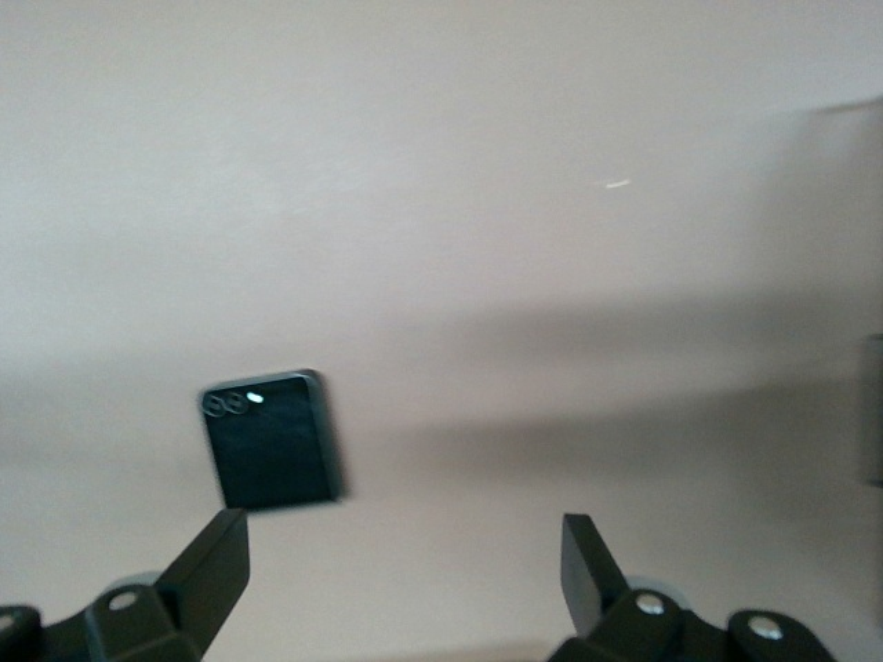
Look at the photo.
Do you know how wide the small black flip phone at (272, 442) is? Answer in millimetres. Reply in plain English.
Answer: The small black flip phone at (272, 442) is roughly 78 mm across.
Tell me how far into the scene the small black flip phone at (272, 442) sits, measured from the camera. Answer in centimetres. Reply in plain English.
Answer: Relative to the camera, the small black flip phone at (272, 442) sits at a depth of 32.4 cm.
